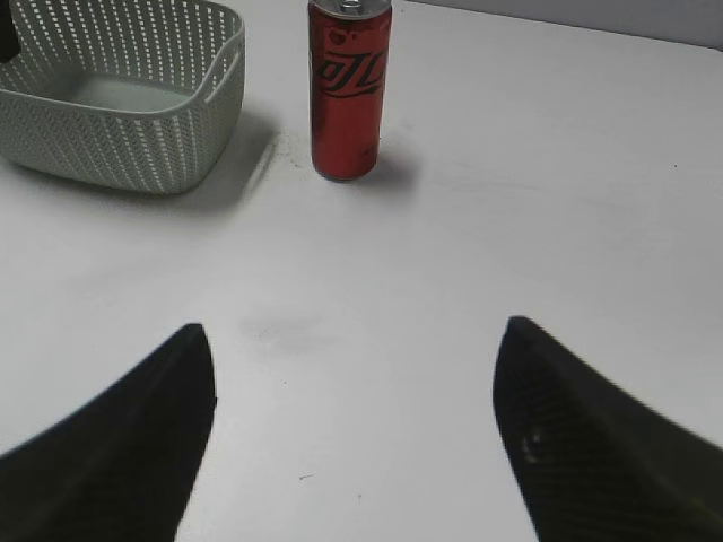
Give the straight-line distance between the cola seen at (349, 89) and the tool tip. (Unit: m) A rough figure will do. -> 0.29
